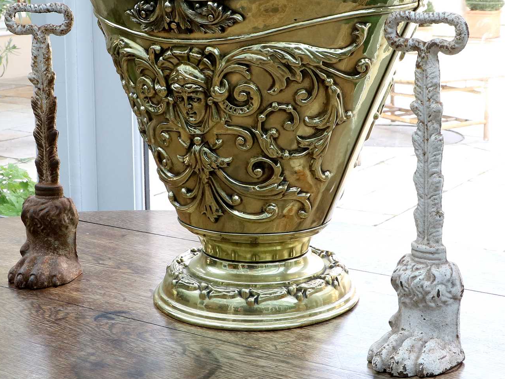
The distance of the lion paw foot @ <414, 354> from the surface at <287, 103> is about 0.30 m.
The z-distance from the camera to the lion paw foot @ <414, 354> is 1.24 m.
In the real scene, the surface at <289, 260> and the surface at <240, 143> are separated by 0.18 m, point to point.
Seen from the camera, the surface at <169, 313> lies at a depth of 1.40 m.
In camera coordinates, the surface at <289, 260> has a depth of 1.41 m.
